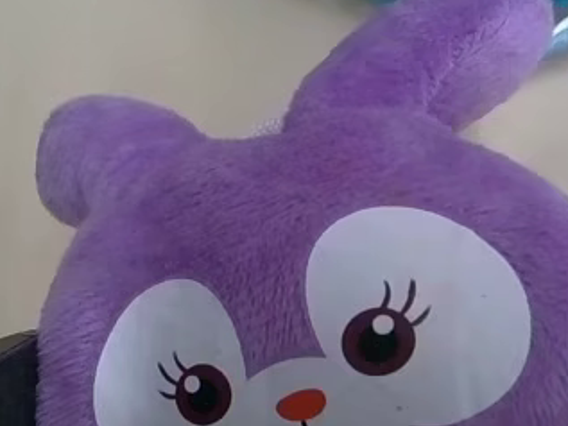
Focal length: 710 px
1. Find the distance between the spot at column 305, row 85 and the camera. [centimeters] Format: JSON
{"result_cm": 10}
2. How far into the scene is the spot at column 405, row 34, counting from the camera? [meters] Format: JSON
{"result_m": 0.10}
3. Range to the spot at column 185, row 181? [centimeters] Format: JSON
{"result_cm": 9}
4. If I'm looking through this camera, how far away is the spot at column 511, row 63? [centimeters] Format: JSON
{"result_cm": 11}
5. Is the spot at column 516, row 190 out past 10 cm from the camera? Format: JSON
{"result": false}
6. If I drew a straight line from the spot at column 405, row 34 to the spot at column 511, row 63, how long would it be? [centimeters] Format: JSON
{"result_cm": 2}
